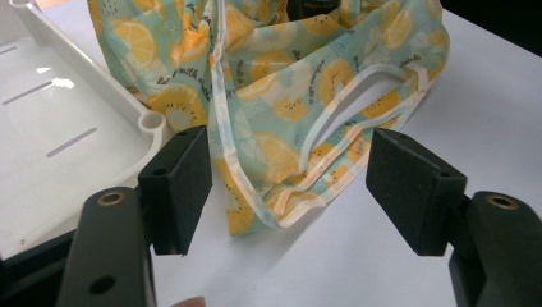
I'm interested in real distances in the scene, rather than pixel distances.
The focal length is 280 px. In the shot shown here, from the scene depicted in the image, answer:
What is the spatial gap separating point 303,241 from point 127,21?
0.18 meters

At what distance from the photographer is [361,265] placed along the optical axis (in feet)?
0.59

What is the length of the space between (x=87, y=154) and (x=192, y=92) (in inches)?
3.75

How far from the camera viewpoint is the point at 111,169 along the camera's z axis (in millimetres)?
191

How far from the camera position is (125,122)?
0.21 m

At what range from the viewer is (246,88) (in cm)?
19.5

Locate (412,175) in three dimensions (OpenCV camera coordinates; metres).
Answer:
(0.044, 0.007, 0.086)

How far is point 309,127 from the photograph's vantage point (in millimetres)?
218

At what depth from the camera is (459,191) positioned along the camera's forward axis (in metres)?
0.08

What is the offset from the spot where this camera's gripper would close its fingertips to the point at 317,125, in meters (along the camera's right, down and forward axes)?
(0.032, -0.017, 0.113)

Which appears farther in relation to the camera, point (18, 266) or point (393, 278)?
point (393, 278)

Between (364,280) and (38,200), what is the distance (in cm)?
21.3

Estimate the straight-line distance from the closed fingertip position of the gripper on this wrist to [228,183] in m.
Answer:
0.07

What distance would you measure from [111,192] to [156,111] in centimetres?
11.2

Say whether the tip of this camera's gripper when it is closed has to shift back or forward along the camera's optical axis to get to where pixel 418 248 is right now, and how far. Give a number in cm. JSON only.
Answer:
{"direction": "back", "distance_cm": 2.4}

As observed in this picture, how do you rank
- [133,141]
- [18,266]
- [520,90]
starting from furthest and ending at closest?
1. [520,90]
2. [133,141]
3. [18,266]

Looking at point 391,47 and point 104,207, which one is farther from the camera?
point 391,47

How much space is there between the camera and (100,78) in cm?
19.6

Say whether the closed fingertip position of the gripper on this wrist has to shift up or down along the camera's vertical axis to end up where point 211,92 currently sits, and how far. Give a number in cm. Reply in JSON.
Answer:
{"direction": "up", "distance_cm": 3.2}

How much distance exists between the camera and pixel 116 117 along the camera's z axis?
213 mm

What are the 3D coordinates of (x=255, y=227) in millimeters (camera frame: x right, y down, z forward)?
(-10, 43, 164)

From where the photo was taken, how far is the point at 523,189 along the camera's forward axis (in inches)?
9.01

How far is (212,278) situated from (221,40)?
0.472 ft

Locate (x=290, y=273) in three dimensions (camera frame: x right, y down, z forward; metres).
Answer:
(0.012, 0.074, 0.172)

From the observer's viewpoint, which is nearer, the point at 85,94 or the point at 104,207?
the point at 104,207

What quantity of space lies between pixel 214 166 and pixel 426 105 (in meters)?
0.21

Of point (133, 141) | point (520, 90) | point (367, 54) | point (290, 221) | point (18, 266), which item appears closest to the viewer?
point (18, 266)
